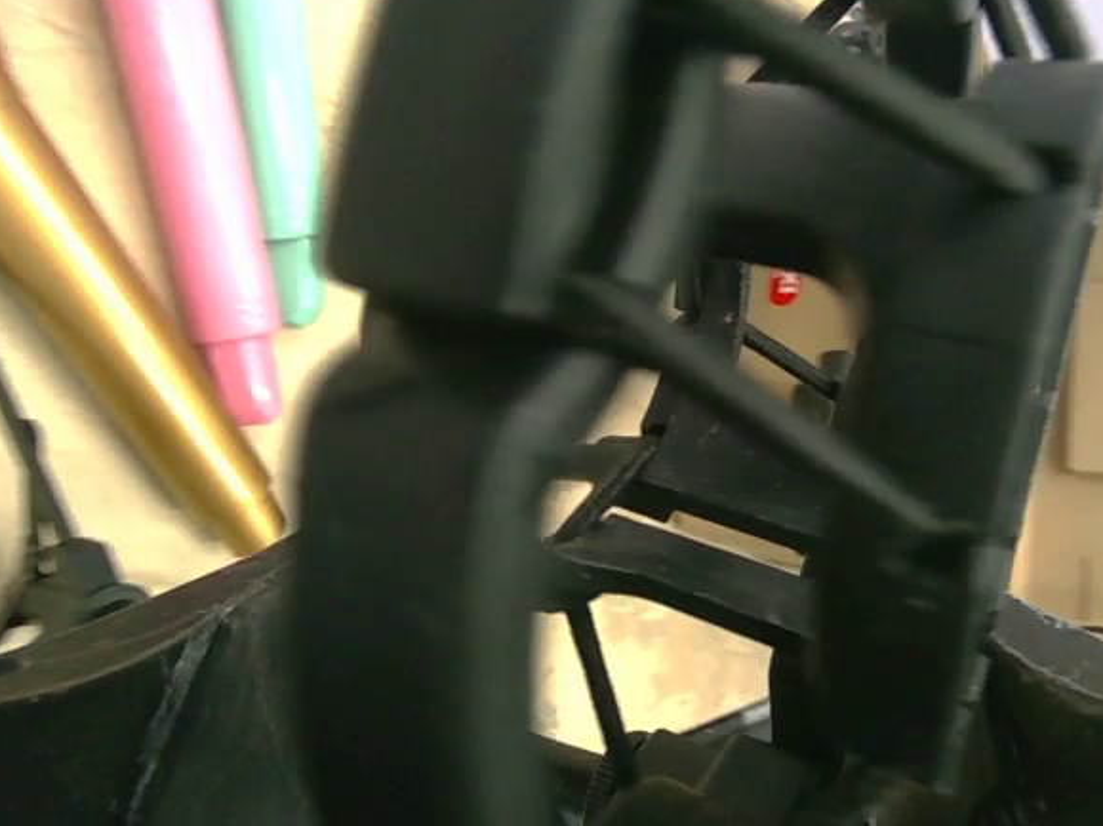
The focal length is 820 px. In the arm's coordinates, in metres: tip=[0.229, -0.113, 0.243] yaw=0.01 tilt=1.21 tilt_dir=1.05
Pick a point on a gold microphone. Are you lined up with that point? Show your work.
Gold microphone: pixel (69, 275)
Spot straight below the gripper: (93, 479)
Error right in the image ≈ -0.023 m
Error up in the image ≈ 0.065 m
Image right, in the arm's axes = (cos(yaw), sin(yaw)) = (cos(0.01), sin(0.01)) = (1.000, 0.010)
Image up, in the arm's axes = (-sin(yaw), cos(yaw)) = (-0.010, 1.000)
Move = error right * image right + error up * image up = -0.023 * (1.000, 0.010) + 0.065 * (-0.010, 1.000) = (-0.024, 0.065) m
New position = tip + move = (0.229, -0.113) + (-0.024, 0.065) = (0.205, -0.048) m
Length of the move = sqrt((-0.024)^2 + 0.065^2) = 0.069 m
Lined up (within 0.02 m)? 0.069 >= 0.02, so no
